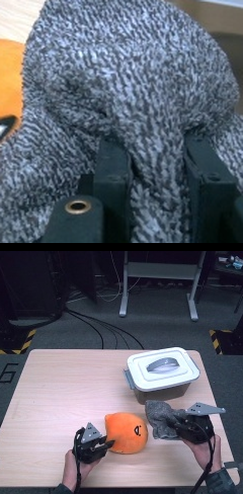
- depth to the spot at (32, 147) (mm): 100
- sensor-to-spot at (155, 26) distance (mm): 105
- camera-to-spot at (150, 170) distance (mm): 84
- estimated depth of the spot at (33, 173) (mm): 95
- the spot at (101, 89) camera depth (mm): 92
- distance camera to the spot at (135, 211) (mm): 81
- lens-to-spot at (105, 100) distance (mm): 91
